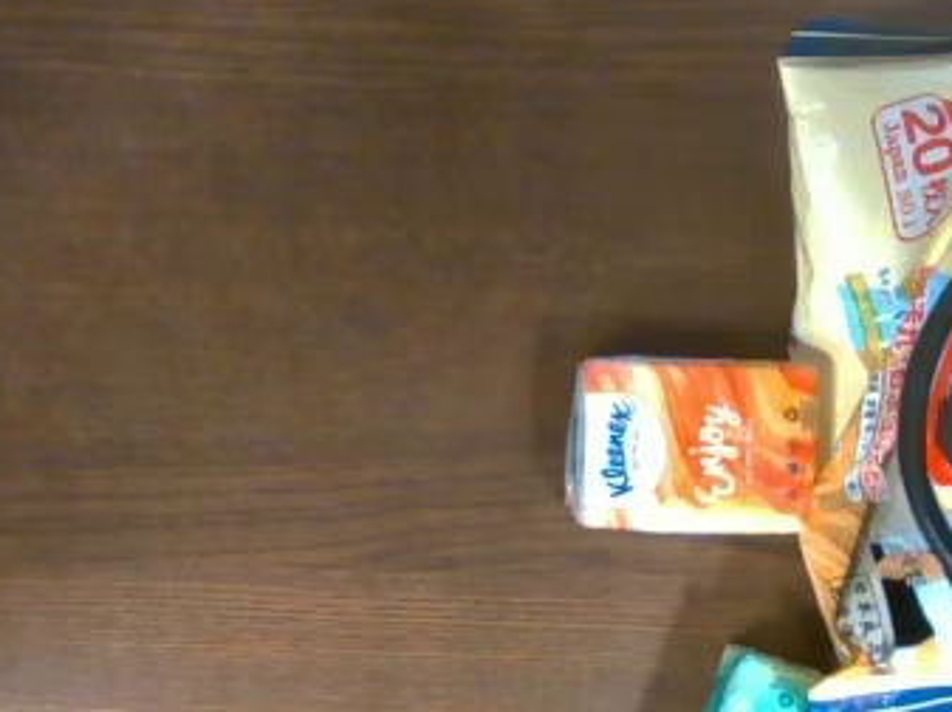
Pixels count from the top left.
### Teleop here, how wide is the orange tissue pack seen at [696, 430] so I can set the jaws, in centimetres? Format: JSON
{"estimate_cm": 5}

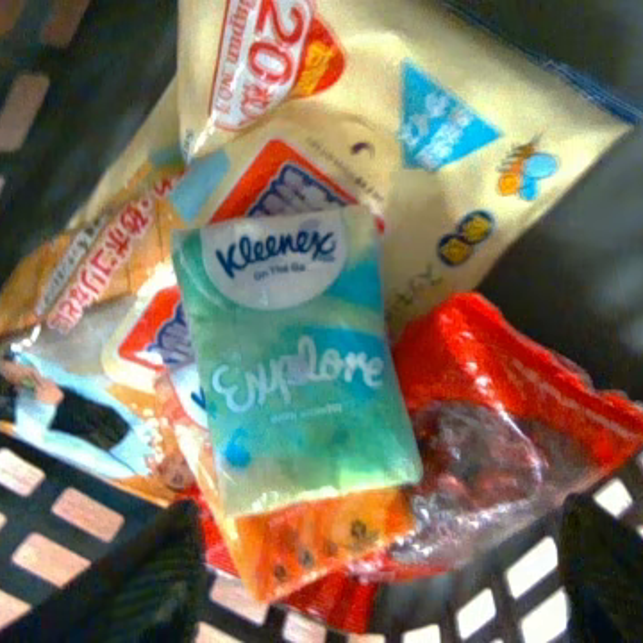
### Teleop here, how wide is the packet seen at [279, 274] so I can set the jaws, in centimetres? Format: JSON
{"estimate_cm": 5}

